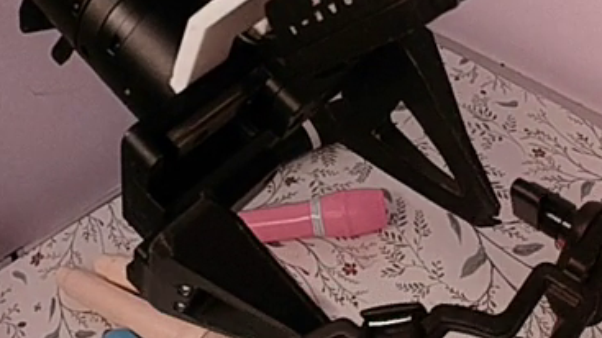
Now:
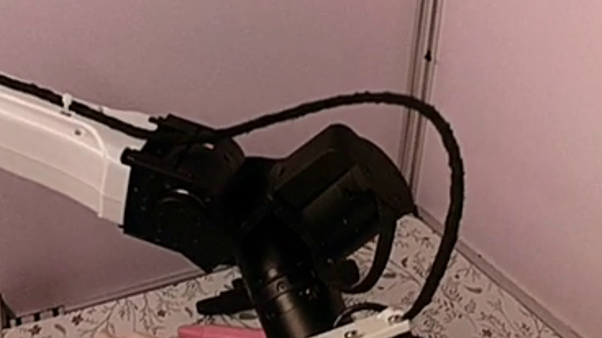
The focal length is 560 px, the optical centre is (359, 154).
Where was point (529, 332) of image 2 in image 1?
[588, 143]
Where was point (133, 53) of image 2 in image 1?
out of view
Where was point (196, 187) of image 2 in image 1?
moved
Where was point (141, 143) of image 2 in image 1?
moved
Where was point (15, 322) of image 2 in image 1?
out of view
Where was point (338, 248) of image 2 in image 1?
moved
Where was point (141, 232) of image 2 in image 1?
moved
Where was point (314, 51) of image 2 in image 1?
out of view
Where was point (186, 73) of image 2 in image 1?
out of view
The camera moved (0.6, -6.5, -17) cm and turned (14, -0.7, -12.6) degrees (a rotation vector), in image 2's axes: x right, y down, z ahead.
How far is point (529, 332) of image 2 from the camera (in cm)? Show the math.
Same point in image 1: (588, 143)
Lens distortion: too large to triangulate
Depth ≈ 74.6 cm
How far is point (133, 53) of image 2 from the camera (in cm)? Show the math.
Same point in image 1: out of view, so can't triangulate
Depth ≈ 67.6 cm
